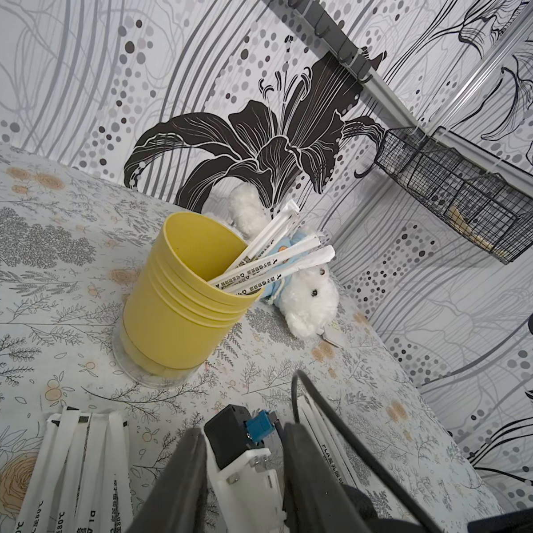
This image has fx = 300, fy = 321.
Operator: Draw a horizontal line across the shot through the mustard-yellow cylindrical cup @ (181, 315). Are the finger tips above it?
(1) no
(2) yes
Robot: 1
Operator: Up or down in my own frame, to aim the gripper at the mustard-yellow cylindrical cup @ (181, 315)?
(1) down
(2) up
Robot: 1
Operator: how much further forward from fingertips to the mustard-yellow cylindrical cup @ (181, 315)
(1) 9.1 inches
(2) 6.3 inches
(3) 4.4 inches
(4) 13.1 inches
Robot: 2
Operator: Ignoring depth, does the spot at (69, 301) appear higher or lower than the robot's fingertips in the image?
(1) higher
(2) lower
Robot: 1
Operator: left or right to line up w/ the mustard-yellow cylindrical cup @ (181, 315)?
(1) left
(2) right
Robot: 1
